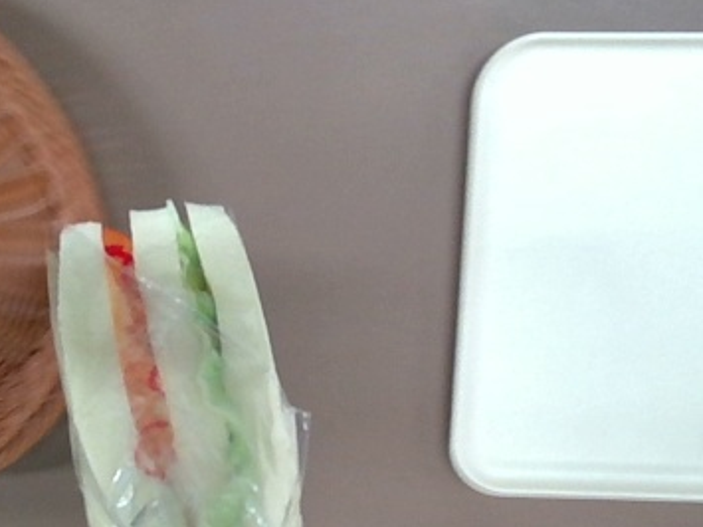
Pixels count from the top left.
In this image, the depth of the point at [107, 40] is roughly 42.6 centimeters.
The estimated depth of the point at [303, 274] from the camera is 45.3 centimeters.
In terms of distance to the camera, between the point at [436, 88] and the sandwich at [181, 438] the larger belongs to the point at [436, 88].
